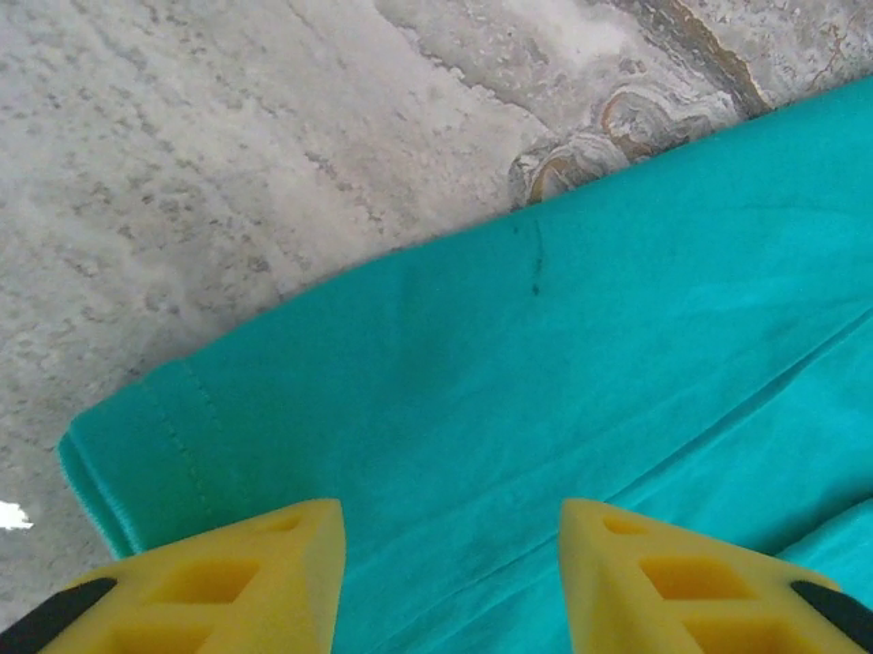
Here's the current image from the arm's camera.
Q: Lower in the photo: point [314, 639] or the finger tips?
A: point [314, 639]
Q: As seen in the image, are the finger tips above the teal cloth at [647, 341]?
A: no
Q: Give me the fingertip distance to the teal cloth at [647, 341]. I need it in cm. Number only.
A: 7.1
